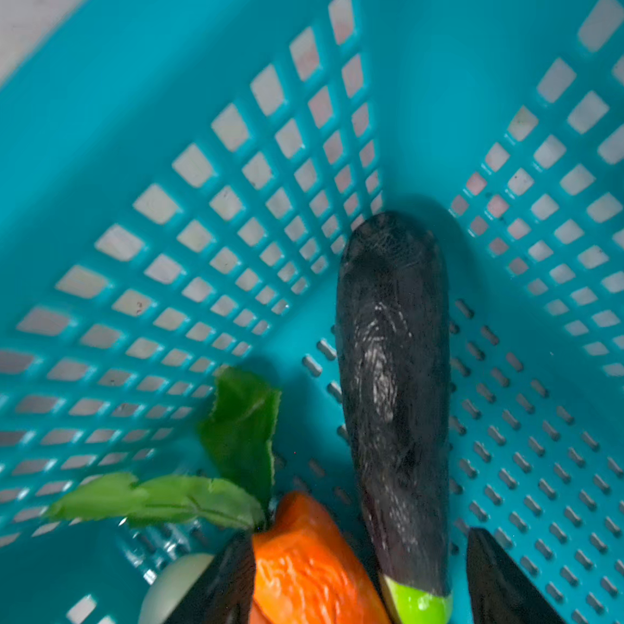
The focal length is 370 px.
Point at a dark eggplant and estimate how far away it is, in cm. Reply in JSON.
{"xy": [394, 346], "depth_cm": 12.4}
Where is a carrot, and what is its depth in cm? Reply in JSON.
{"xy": [318, 598], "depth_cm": 12.4}
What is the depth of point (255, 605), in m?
0.128
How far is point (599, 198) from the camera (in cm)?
10.1
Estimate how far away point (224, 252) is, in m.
0.101
